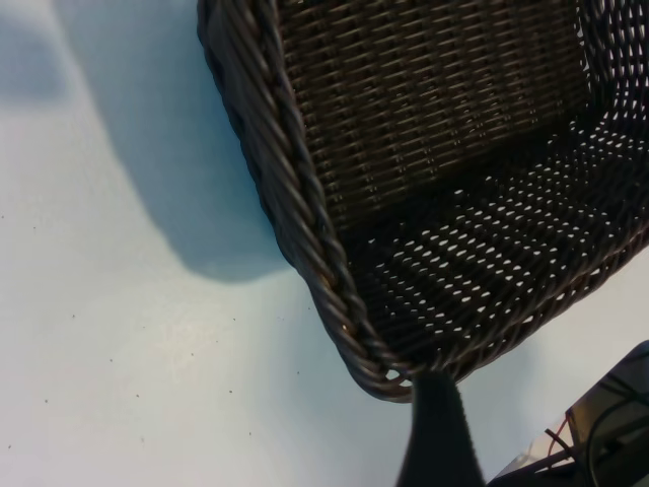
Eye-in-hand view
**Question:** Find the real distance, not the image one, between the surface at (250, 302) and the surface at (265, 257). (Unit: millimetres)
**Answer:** 19 millimeters.

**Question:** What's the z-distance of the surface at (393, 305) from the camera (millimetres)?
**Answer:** 183 millimeters.

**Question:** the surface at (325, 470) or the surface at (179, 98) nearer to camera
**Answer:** The surface at (179, 98).

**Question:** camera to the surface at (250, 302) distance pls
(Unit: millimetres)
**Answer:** 205 millimeters.

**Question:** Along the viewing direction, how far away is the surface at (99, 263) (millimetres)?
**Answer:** 171 millimeters.

